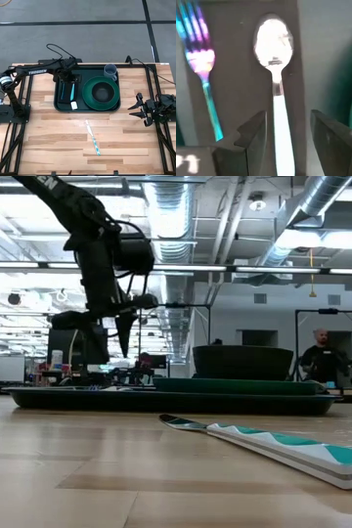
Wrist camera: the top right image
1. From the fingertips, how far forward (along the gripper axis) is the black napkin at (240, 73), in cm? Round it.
7cm.
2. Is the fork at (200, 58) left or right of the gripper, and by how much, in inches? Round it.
Left 3in.
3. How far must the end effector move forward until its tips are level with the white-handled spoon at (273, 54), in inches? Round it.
3in.
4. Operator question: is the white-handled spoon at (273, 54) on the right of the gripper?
Nope.
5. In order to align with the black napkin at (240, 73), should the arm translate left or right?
Left.
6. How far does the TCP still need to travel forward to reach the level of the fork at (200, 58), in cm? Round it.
6cm.
